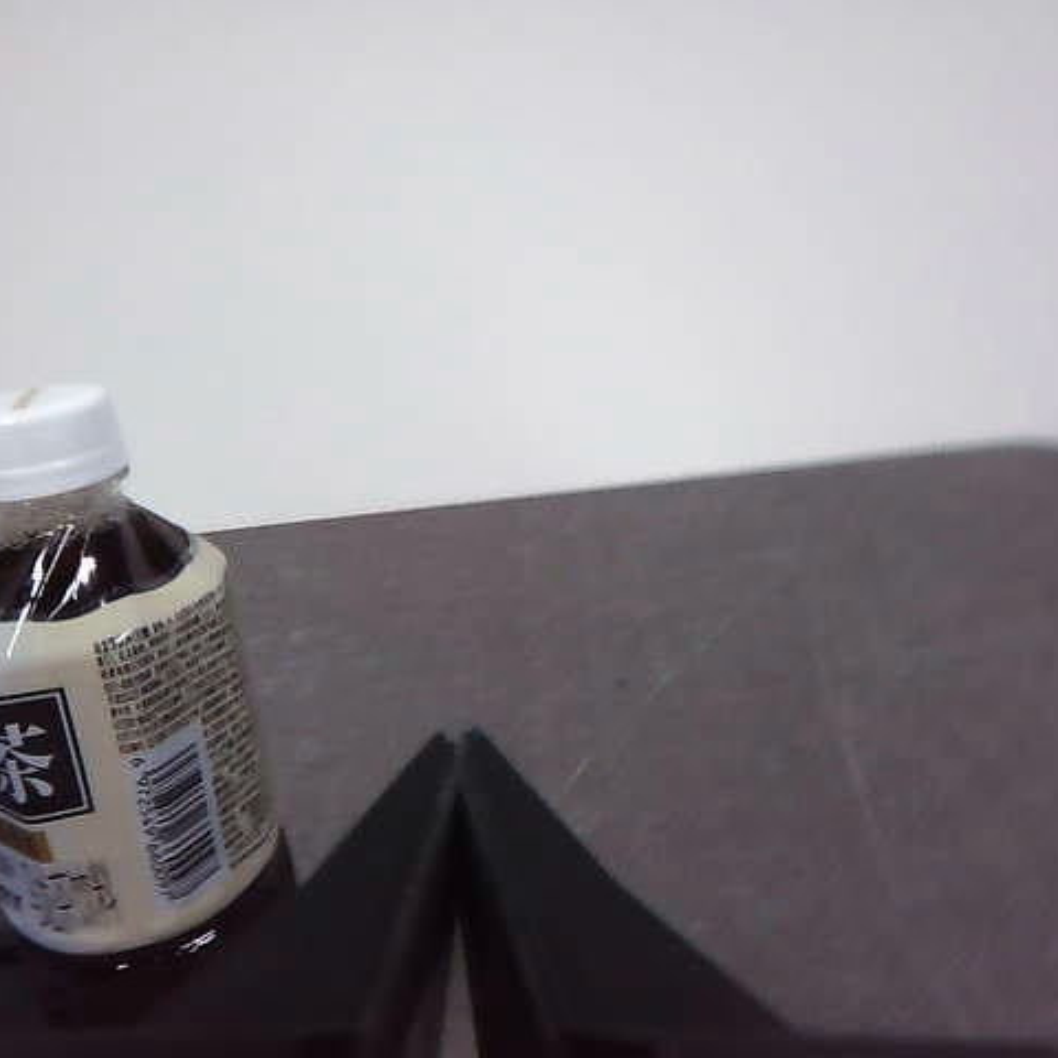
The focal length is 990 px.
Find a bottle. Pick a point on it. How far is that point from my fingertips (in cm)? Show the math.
Where the fingertips would meet: pixel (462, 764), depth ≈ 12.3 cm
Bottle: pixel (80, 649), depth ≈ 21.3 cm
Ahead = object depth - fingertip depth = 21.3 - 12.3 = 9.0 cm
Right of the fingertips ≈ -8.1 cm
Down from the fingertips ≈ -0.3 cm
Total distance = sqrt(ahead^2 + right^2 + down^2) = sqrt(9.0^2 + (-8.1)^2 + (-0.3)^2) = 12.1 cm
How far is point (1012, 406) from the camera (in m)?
0.718
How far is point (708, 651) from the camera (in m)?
0.492
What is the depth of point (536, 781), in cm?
40.8
